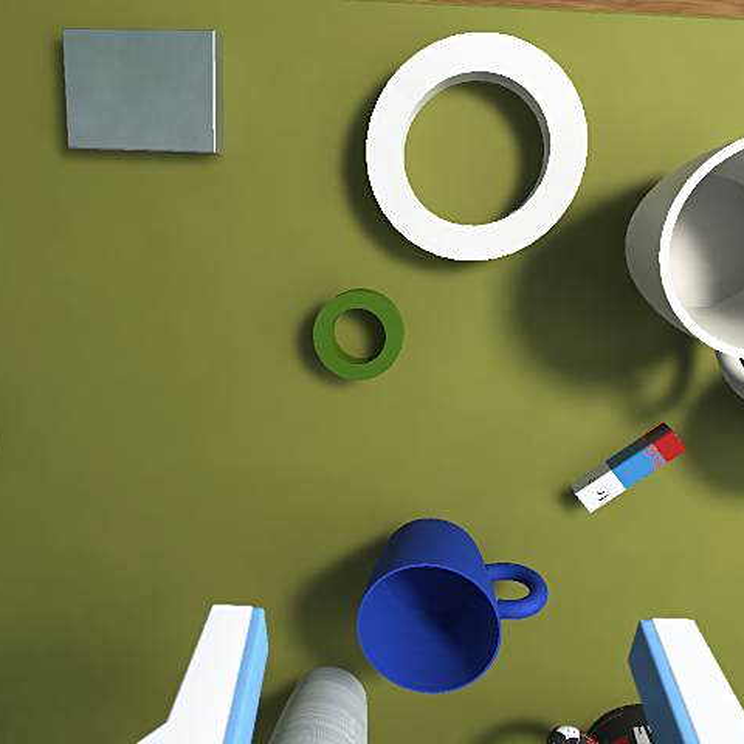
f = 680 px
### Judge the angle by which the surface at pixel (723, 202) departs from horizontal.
Approximately 0°

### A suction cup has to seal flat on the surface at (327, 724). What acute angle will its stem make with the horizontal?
Approximately 2°

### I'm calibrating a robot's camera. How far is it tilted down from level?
Approximately 76°

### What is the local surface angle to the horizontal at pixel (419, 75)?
Approximately 0°

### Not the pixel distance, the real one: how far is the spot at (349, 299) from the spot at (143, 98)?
Approximately 15.7 centimeters

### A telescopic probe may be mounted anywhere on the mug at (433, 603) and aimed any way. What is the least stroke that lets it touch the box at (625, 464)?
Approximately 4.5 centimeters

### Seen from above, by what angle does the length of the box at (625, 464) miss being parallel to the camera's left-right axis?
Approximately 39°

